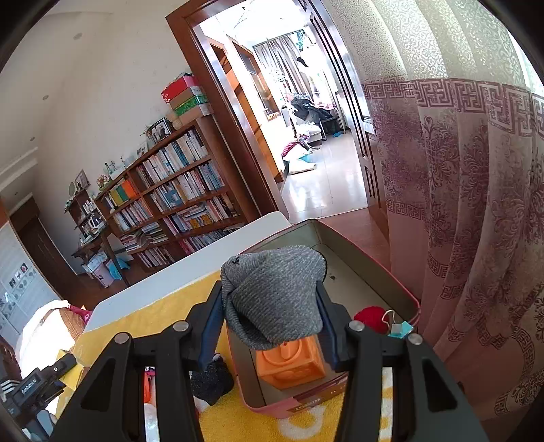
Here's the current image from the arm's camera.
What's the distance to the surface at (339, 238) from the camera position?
about 289 millimeters

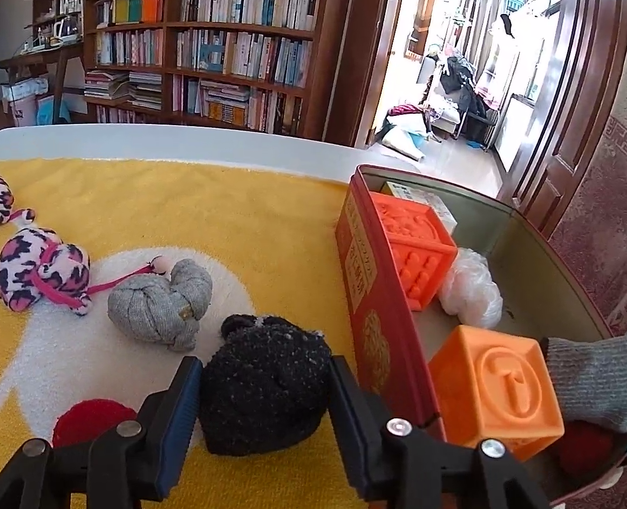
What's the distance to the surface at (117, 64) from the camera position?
about 1475 millimeters

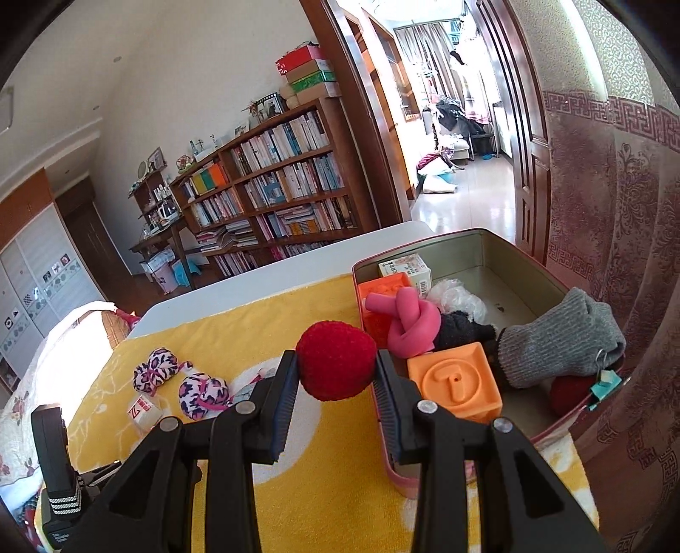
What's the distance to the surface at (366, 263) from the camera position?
about 301 millimeters

